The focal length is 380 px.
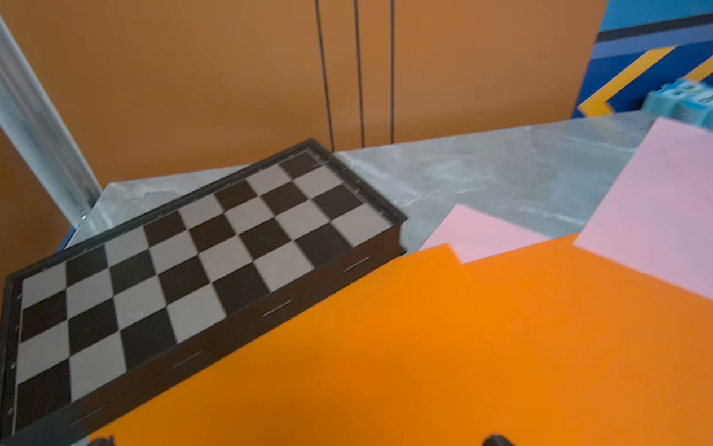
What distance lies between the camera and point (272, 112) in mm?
436

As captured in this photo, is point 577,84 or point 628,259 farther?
point 577,84

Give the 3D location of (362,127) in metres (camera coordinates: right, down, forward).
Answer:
(0.003, -0.105, 0.462)

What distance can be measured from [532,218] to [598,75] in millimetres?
207

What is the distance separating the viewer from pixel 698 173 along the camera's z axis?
380 millimetres

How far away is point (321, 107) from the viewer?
1.444 ft

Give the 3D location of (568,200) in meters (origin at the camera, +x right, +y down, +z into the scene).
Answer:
(0.182, -0.017, 0.367)

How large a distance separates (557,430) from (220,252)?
247 mm

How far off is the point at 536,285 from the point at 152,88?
1.372ft

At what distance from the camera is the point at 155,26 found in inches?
14.44

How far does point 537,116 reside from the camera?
1.568 feet

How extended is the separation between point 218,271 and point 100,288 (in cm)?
9.6

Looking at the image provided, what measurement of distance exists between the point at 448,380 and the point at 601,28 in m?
0.37

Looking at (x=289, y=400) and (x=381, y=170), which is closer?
(x=289, y=400)

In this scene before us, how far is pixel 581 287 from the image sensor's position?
0.30 m

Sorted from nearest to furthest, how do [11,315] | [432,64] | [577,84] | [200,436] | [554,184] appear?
[200,436], [11,315], [554,184], [432,64], [577,84]

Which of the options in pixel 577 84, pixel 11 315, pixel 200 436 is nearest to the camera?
pixel 200 436

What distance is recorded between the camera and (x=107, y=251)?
0.983ft

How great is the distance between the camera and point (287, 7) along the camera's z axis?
37.4 cm

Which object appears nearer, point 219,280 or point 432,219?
point 219,280

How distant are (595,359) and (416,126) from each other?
293 millimetres

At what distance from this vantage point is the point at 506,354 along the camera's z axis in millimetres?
262

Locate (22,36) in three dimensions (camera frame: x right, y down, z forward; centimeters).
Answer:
(-34.7, -18.2, 35.4)
